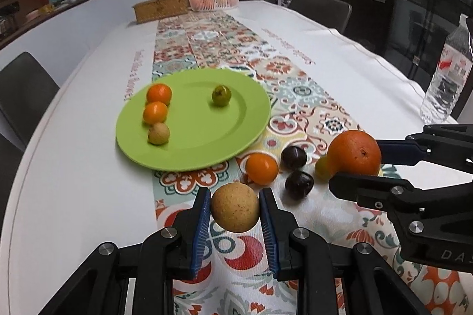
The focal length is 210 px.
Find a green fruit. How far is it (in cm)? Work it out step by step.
Pixel: (222, 92)
Edges: (216, 105), (226, 86)
Apparent size = sqrt((226 - 216)^2 + (105 - 86)^2) = 21 px
True size: about 3.1 cm
Distance from the camera = focal length * true size / apparent size = 210 * 3.1 / 21 = 31.0 cm
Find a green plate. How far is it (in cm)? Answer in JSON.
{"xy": [207, 134], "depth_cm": 27.1}
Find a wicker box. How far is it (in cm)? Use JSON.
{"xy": [174, 6], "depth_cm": 81.7}
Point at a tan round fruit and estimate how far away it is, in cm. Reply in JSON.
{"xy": [234, 204], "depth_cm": 10.9}
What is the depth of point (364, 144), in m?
0.12
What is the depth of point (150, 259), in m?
0.06
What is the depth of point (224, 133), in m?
0.27
